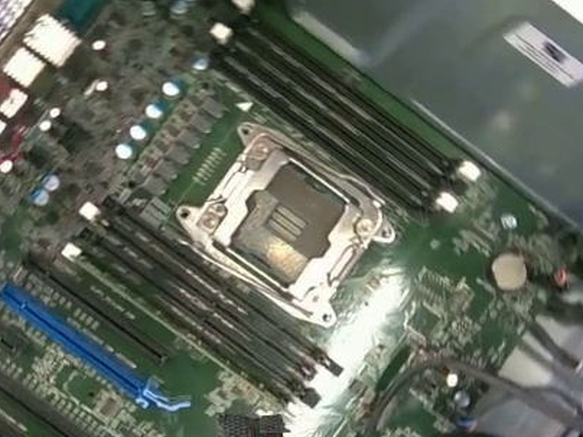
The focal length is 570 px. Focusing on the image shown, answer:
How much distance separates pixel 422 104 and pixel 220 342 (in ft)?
0.55

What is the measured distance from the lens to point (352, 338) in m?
0.31

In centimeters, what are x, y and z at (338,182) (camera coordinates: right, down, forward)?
(2.5, -1.9, 31.3)

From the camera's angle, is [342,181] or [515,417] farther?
[515,417]

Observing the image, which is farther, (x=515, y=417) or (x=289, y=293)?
(x=515, y=417)

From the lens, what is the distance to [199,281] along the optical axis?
0.30m

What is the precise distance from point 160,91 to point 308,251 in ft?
0.38

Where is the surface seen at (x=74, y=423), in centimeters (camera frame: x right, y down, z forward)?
(-11.5, 10.9, 28.7)

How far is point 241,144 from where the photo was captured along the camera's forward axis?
0.31 metres

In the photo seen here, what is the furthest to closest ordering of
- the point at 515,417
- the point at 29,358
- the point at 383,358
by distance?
the point at 515,417
the point at 383,358
the point at 29,358

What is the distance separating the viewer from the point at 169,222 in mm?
299

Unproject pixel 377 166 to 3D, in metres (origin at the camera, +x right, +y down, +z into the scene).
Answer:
(0.046, -0.028, 0.317)

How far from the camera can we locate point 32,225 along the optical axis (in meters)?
0.29

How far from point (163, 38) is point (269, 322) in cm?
16.3

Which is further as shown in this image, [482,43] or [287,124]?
[287,124]

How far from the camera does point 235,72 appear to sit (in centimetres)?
30.4

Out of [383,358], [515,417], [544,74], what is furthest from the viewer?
[515,417]

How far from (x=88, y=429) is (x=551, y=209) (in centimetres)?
27.7

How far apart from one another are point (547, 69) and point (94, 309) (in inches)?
8.99

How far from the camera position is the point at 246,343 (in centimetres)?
30.1

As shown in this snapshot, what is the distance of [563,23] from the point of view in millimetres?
192

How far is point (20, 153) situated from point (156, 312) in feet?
0.35

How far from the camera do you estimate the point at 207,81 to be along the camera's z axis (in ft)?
1.00
